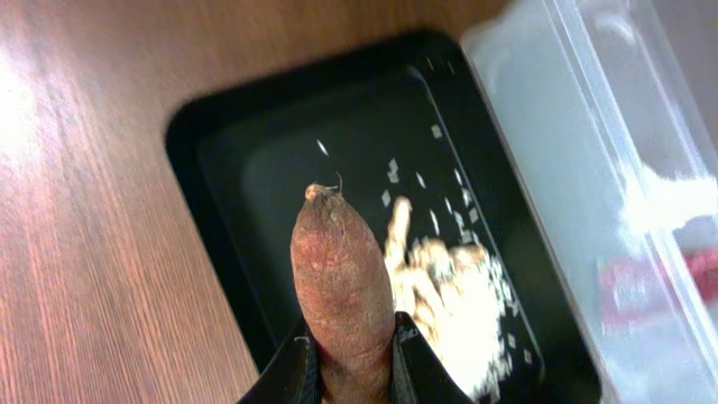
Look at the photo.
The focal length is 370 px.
The orange carrot @ (342, 286) is how far from the camera in centimetres? Leave out the unit.
7.2

The flat black tray @ (269, 168) is how far from the camera in centimetres? Leave out the unit.
24.1

The beige food scraps @ (454, 297) is how far from the camera in centimetres? Leave out the unit.
25.0

